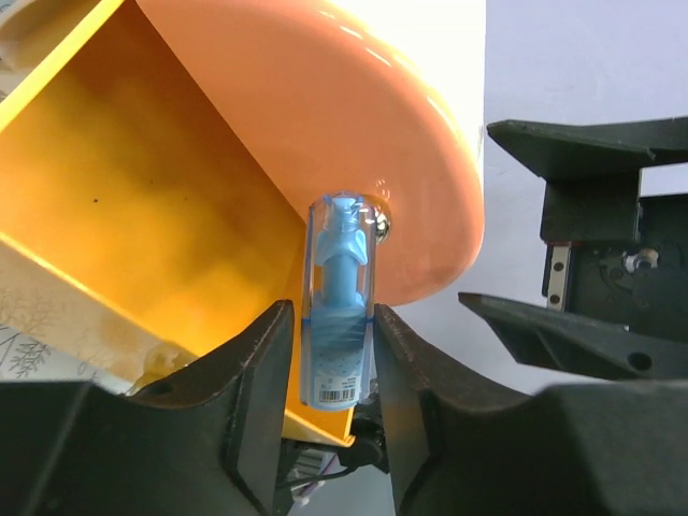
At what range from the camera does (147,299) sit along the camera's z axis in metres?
0.208

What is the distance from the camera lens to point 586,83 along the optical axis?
1.640 ft

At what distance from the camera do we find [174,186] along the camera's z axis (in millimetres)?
225

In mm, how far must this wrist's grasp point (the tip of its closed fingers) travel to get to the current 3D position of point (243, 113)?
77

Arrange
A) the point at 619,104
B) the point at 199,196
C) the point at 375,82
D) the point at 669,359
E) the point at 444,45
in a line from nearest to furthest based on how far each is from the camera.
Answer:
1. the point at 375,82
2. the point at 444,45
3. the point at 669,359
4. the point at 199,196
5. the point at 619,104

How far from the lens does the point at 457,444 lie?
0.051 m

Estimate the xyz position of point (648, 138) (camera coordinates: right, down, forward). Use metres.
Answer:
(0.156, -0.062, 0.207)

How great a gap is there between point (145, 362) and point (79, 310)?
0.045 m

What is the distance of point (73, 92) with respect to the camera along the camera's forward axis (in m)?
0.174

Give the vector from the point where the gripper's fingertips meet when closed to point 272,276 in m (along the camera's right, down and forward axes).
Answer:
(-0.044, -0.007, 0.153)

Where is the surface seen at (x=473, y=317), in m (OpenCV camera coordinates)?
(0.223, 0.090, 0.679)

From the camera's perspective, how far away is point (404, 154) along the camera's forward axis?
152 mm

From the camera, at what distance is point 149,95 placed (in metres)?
0.210

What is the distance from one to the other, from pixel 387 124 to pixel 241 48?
5.2cm

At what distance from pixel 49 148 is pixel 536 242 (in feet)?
1.912

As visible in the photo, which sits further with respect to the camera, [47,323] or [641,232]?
[641,232]

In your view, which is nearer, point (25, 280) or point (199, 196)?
point (25, 280)

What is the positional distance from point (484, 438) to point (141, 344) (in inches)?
4.87

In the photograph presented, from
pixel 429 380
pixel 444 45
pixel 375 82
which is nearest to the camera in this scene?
pixel 429 380

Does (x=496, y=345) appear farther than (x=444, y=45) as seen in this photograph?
Yes

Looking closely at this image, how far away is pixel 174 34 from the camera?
0.417 feet

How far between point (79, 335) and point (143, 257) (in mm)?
68

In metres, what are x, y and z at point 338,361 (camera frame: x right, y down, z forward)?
(0.001, 0.032, 0.135)

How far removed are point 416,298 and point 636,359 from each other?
0.366 feet

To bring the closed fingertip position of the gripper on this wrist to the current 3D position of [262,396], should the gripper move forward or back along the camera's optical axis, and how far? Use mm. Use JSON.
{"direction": "back", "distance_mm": 71}

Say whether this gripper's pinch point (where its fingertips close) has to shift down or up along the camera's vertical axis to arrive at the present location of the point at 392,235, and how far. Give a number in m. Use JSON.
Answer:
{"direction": "up", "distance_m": 0.030}

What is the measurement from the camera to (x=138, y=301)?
20.3cm
